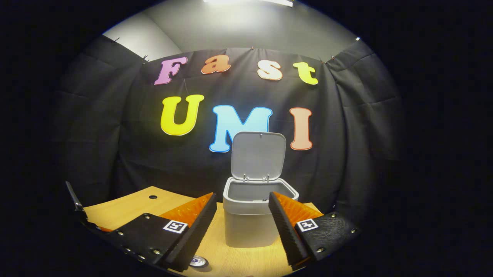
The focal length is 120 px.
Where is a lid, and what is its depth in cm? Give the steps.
Position in the image: (259, 146)
Endpoints: (231, 155), (284, 157)
Span in the image = sqrt((284 - 231)^2 + (157 - 155)^2) = 53 px
Physical span ≈ 19.2 cm
Depth = focal length * physical span / span in the image = 120 * 19.2 / 53 = 43.5 cm
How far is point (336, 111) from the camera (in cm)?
67.9
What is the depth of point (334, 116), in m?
0.679
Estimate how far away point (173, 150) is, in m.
0.644
